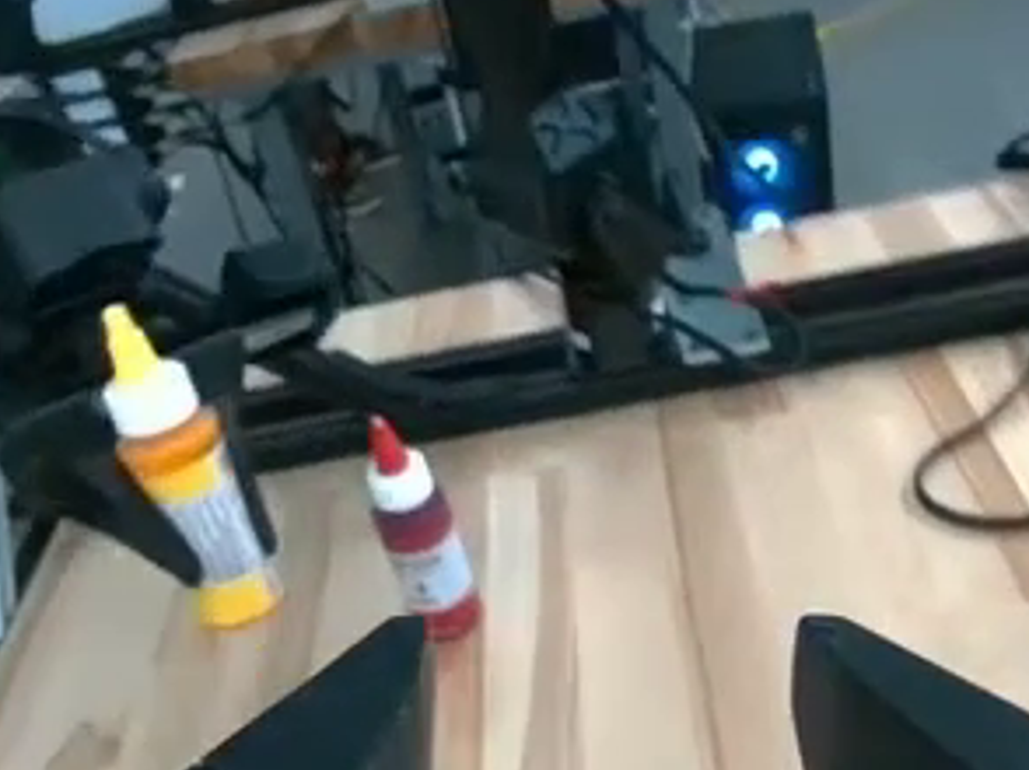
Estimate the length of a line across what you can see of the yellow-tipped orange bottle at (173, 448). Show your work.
Real size ≈ 11.5 cm
Opposite edges: (105, 312), (258, 619)
Size in pixels = √((258 - 105)² + (619 - 312)²) = 343 px
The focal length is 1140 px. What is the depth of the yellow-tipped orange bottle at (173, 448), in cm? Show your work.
Depth = focal length × real size / size in pixels = 1140 × 11.5 / 343 = 38.2 cm
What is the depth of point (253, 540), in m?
0.393
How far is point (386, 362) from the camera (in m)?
0.737
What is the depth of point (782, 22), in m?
2.188
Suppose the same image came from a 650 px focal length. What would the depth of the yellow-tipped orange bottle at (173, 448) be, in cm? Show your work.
Depth = focal length × real size / size in pixels = 650 × 11.5 / 343 = 21.8 cm
